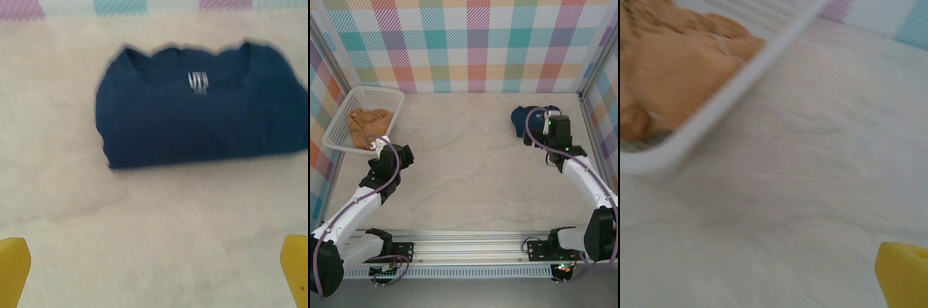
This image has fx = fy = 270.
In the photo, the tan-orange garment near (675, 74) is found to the left of the gripper.
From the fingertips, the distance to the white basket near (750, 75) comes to 152 mm.
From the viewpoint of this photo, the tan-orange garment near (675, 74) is 234 mm away.
